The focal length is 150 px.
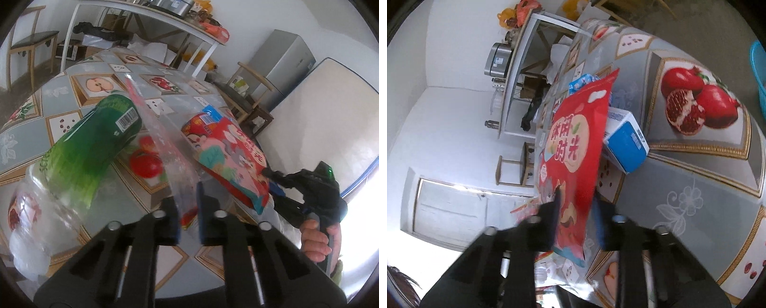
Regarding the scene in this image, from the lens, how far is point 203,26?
703 mm

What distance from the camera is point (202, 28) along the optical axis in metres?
0.705

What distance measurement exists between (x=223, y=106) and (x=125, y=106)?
46.8cm

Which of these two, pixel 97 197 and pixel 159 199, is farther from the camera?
pixel 159 199

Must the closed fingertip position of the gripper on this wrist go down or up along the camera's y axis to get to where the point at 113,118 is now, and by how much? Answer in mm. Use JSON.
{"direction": "up", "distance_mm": 67}

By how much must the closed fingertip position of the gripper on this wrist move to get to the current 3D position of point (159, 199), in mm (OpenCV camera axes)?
(-39, 27, 45)

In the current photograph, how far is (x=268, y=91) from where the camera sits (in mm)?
1186

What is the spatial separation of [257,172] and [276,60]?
1.993m

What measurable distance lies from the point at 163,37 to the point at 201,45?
593 mm

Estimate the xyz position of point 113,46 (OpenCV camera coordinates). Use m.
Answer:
(-0.617, -0.837, 0.818)

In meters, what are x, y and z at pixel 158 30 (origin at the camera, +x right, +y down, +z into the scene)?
(-0.431, -1.596, 1.412)

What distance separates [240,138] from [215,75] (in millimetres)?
1830

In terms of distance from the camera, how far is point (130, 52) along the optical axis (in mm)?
506

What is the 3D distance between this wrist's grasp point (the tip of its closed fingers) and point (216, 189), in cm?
12.2

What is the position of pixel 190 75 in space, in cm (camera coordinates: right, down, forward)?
(-0.1, -36.9, 65.0)

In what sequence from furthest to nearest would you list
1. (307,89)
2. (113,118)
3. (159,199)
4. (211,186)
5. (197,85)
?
1. (307,89)
2. (197,85)
3. (211,186)
4. (159,199)
5. (113,118)

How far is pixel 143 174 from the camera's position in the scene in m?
0.187

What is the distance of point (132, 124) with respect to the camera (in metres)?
0.150

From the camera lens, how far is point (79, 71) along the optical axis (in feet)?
0.790

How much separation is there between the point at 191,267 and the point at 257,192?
0.133 m

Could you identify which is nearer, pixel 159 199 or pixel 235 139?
pixel 159 199

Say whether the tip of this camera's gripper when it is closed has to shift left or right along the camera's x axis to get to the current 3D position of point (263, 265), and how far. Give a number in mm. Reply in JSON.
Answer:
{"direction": "right", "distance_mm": 34}

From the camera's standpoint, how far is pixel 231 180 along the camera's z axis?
0.176 m

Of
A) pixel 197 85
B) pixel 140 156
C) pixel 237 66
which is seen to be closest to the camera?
pixel 140 156

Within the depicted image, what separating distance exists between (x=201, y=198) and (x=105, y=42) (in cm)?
127.8

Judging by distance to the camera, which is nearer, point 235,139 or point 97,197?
point 97,197

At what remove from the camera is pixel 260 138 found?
1832mm
